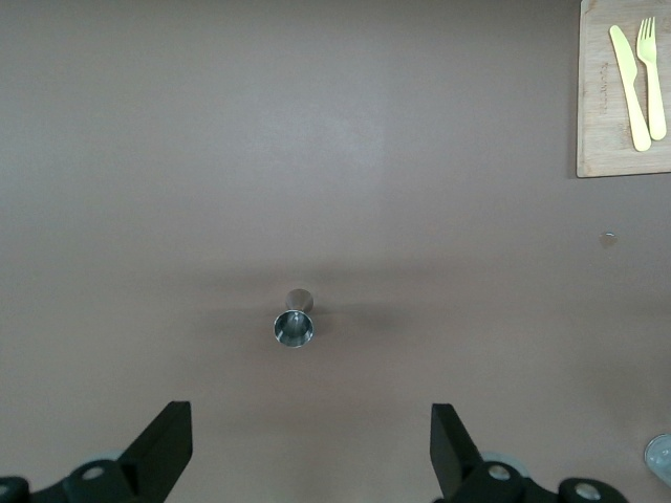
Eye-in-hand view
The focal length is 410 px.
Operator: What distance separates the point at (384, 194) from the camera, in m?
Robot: Roughly 0.578 meters.
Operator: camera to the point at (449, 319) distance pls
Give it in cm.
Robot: Roughly 61.6 centimeters.
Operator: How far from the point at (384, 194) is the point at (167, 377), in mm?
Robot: Roughly 425 millimeters.
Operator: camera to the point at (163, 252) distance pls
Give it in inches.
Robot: Roughly 22.8 inches.
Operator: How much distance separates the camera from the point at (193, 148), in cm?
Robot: Roughly 55.5 centimeters.
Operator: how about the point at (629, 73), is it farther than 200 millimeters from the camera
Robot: Yes.
